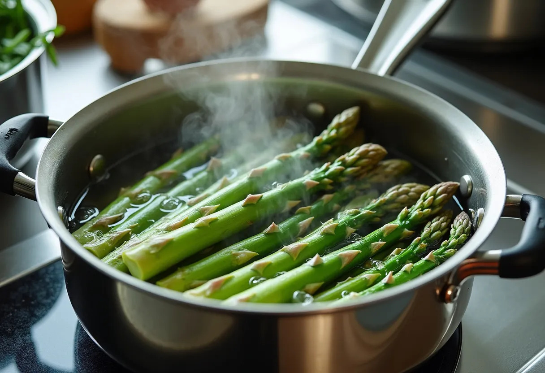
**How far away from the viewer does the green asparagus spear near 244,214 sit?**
483 millimeters

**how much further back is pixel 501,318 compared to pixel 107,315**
81 millimeters

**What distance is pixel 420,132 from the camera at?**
541 millimeters

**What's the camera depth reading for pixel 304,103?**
574 millimeters

